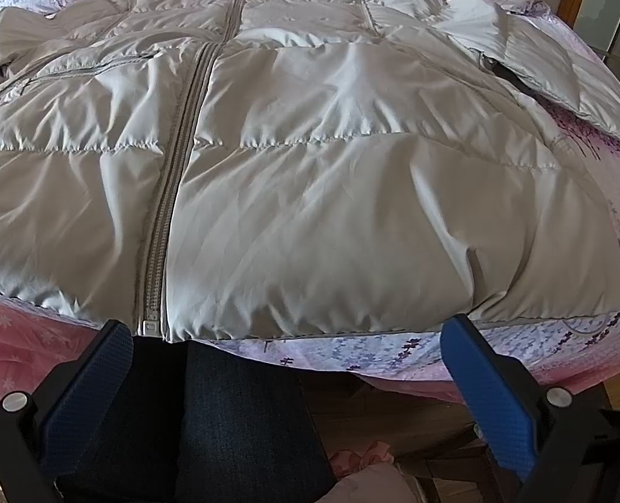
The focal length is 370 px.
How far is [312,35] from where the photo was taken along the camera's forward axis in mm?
237

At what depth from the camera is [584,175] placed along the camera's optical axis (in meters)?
0.20

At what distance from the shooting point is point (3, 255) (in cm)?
13.1

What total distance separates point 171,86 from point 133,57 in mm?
73

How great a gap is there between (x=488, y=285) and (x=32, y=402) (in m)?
0.16

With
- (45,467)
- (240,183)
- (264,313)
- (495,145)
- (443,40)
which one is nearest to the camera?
(45,467)

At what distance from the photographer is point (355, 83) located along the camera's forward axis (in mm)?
195

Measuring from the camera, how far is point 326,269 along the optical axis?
0.14m

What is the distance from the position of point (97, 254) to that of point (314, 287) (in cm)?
9.7

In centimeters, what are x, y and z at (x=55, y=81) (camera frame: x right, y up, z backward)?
(-19.4, 12.7, -21.4)

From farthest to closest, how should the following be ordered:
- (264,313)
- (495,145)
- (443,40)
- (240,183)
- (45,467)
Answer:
(443,40)
(495,145)
(240,183)
(264,313)
(45,467)

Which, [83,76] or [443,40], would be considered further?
[443,40]

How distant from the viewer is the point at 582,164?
0.21m

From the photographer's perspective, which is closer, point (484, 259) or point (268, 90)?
point (484, 259)

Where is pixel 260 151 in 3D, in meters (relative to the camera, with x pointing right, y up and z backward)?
(-0.025, 0.050, -0.181)

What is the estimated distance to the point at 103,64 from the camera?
0.739 ft

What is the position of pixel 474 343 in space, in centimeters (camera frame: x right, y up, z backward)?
(4.5, -2.6, -9.2)

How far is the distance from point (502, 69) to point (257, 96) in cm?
25.2

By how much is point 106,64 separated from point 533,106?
0.34 metres

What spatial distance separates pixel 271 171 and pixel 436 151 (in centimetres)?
8.1

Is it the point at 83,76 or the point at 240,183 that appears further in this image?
the point at 83,76

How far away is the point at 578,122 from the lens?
296 mm

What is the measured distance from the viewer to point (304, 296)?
138 millimetres
